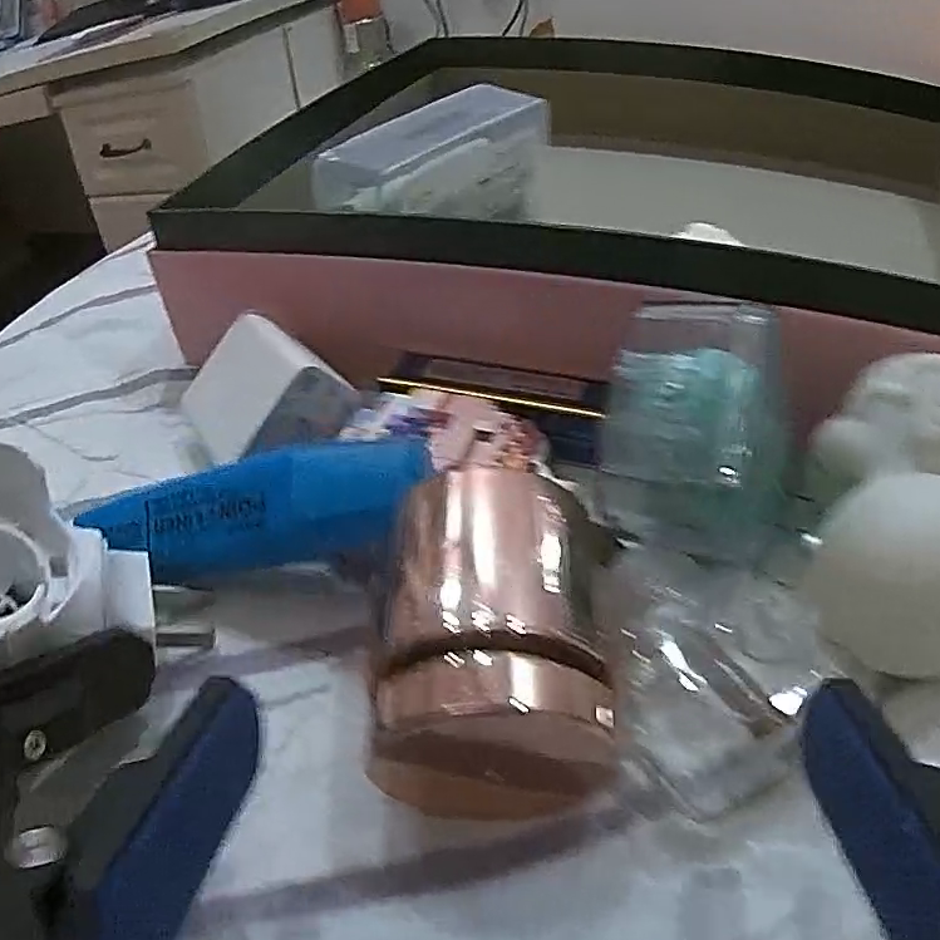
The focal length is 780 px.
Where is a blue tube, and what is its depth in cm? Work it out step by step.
Position in the image: (300, 503)
Endpoints: (248, 459), (266, 566)
Apparent size = √((266 − 248)² + (566 − 459)²) = 109 px
Actual size ≈ 2.5 cm
Depth = focal length × actual size ÷ apparent size = 780 × 2.5 ÷ 109 = 17.9 cm
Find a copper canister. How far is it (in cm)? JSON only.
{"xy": [495, 713], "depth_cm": 11.7}
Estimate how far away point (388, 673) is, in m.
0.127
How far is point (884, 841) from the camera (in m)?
0.080
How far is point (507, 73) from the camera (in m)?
0.375
